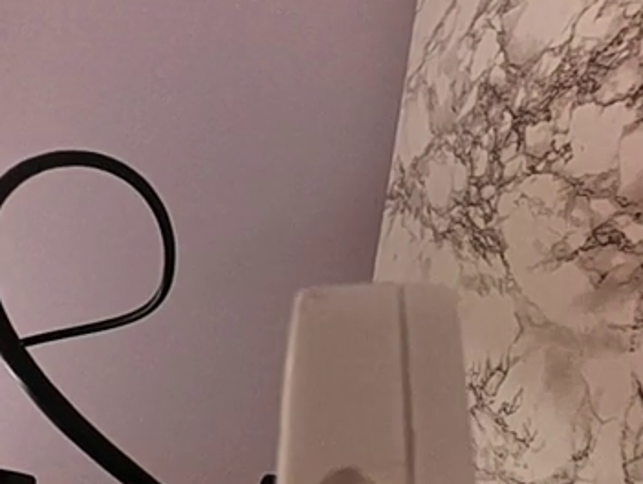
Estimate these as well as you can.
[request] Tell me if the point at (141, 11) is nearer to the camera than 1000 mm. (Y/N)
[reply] Y
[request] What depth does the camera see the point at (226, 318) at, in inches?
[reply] 30.8 in
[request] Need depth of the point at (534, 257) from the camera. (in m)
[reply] 0.352 m
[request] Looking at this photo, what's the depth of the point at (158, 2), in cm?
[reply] 76.7 cm
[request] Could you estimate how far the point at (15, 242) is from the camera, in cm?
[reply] 74.9 cm
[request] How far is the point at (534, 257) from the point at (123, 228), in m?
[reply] 0.556 m
